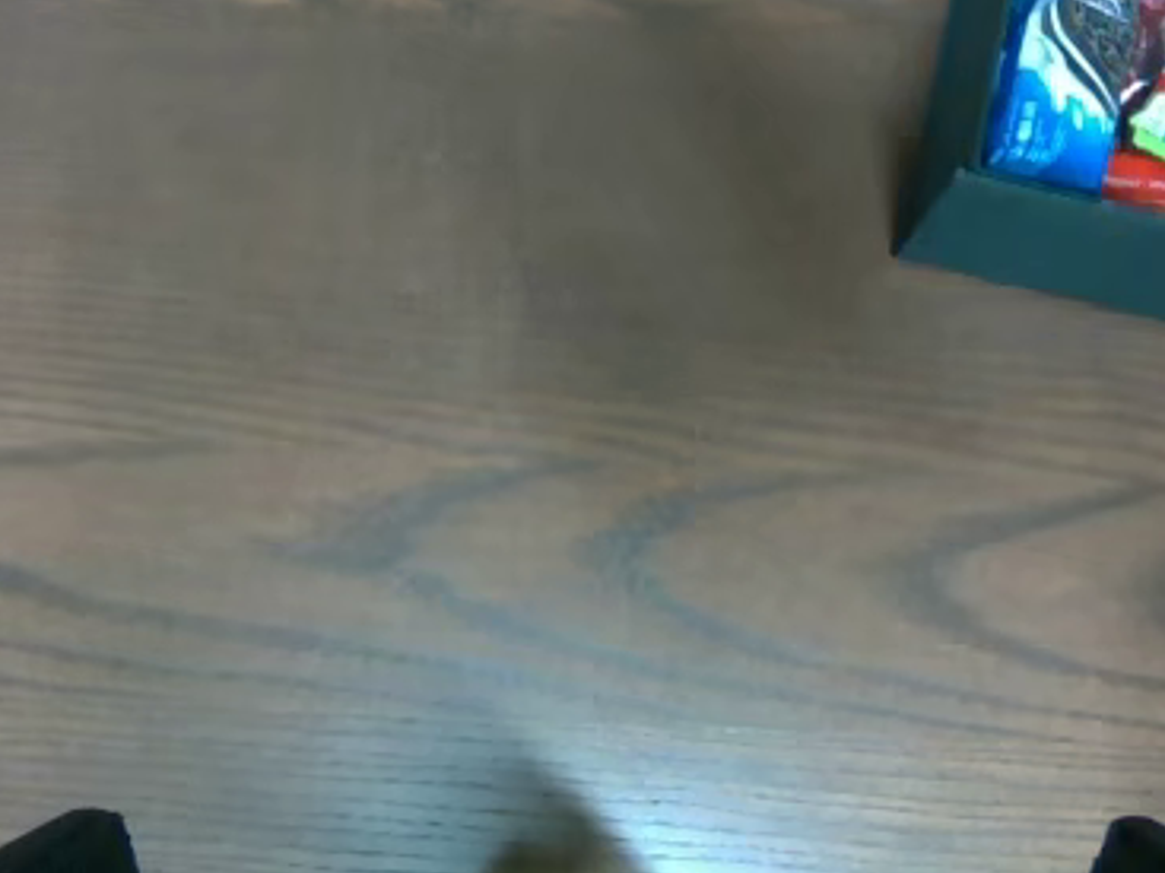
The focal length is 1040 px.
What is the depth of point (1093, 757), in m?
0.375
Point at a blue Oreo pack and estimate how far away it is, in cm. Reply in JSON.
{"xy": [1071, 46], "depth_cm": 31.4}
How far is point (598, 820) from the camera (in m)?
0.375
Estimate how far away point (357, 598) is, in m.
0.385
